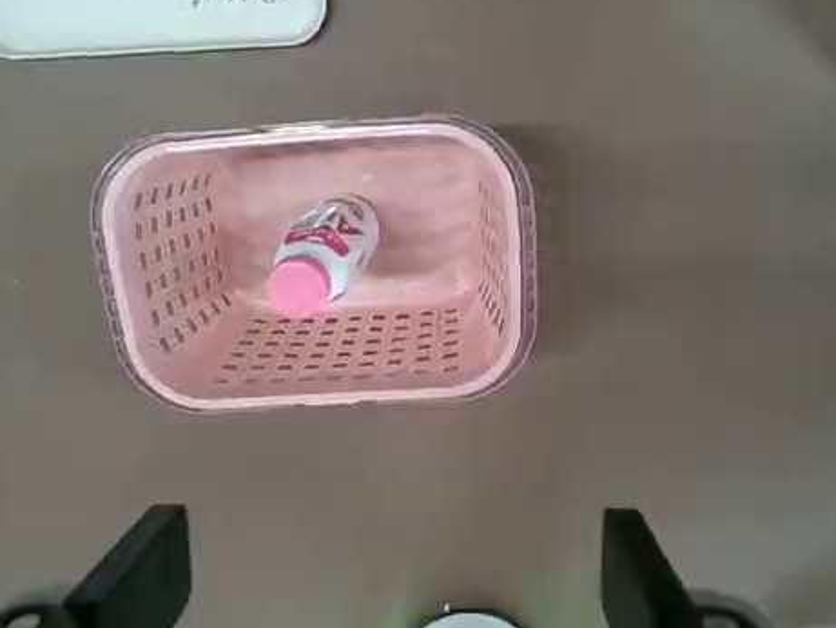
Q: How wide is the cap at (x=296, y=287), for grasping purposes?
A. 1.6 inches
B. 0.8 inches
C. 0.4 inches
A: A
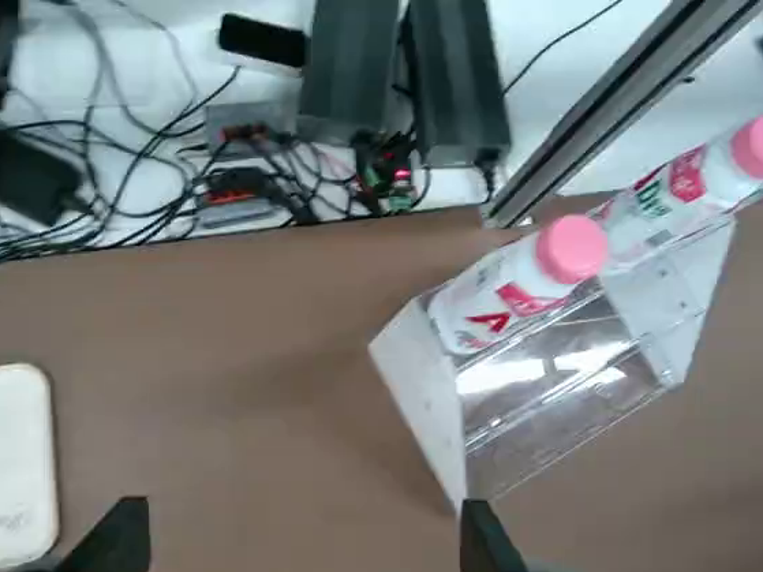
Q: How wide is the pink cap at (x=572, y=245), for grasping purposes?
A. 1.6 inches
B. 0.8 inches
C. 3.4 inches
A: A
